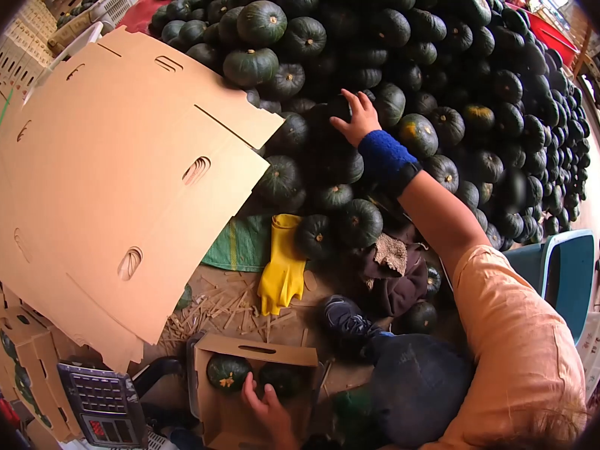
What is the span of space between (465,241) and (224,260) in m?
0.52

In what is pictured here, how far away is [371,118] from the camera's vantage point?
369mm

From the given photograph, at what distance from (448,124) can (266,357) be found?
0.63 metres

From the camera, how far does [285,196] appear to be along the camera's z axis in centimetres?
46.5

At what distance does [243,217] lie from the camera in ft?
1.86

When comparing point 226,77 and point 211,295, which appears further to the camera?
point 211,295

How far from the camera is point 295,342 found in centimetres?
54.1

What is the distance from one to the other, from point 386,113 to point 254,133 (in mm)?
272

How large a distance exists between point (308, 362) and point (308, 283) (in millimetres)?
211

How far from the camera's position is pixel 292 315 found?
1.798 feet

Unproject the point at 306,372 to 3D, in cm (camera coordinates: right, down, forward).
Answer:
(1.4, 30.3, 40.5)

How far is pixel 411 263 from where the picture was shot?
485 mm

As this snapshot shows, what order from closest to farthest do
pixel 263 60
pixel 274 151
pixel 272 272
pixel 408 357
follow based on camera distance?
pixel 408 357, pixel 263 60, pixel 274 151, pixel 272 272

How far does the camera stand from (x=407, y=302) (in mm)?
487

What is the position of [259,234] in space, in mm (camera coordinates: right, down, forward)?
(-101, 24, 567)

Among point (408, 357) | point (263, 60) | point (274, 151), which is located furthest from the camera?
point (274, 151)

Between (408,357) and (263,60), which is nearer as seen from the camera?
(408,357)

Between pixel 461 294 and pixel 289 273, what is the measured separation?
1.265 feet

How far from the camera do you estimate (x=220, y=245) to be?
0.56 meters

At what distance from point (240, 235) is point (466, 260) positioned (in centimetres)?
48.9

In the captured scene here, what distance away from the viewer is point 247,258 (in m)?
0.56

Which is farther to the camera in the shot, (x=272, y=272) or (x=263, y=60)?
(x=272, y=272)

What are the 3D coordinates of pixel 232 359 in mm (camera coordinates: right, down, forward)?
(-137, 274, 400)
